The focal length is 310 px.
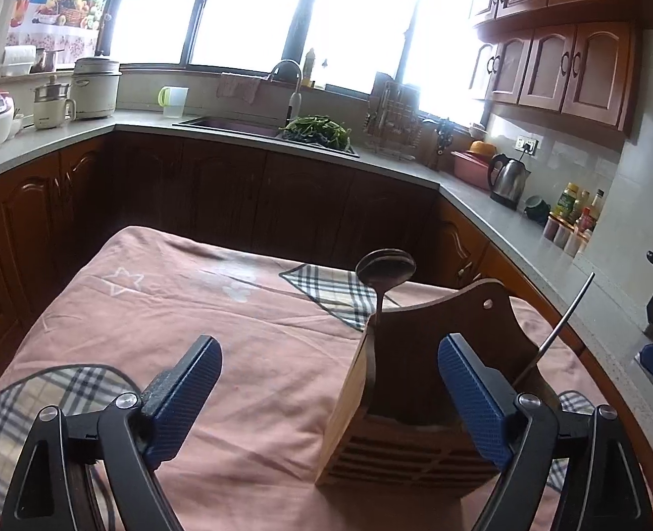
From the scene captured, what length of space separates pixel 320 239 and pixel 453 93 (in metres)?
1.324

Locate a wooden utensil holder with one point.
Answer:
[407, 406]

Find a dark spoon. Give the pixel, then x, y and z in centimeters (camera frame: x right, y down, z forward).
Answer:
(385, 269), at (3.2, 0.2, 16.9)

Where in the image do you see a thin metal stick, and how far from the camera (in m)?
(564, 320), 0.185 m

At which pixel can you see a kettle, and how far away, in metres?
(508, 176), 1.210 metres

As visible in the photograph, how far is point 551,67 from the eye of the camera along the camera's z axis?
80.4 cm

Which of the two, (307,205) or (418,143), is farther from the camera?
(418,143)

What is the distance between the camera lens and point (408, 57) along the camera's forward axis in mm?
1549

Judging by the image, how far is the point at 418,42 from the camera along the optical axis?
151.0 cm

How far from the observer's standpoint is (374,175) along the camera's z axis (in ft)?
3.872

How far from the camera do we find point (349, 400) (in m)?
0.184

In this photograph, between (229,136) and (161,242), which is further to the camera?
(229,136)

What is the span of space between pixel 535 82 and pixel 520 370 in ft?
4.377

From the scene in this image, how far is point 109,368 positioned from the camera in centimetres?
23.6

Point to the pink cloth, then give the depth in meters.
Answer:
(221, 304), 0.367 meters

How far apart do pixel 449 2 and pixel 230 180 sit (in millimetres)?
1791

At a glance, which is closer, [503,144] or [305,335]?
[305,335]

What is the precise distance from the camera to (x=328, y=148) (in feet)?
4.244

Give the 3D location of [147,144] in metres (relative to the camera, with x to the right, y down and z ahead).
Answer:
(-0.739, -0.490, 1.064)

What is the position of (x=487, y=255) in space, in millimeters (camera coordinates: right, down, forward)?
(473, -25, 835)

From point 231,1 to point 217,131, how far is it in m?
1.114

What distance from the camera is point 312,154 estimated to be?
3.714 ft
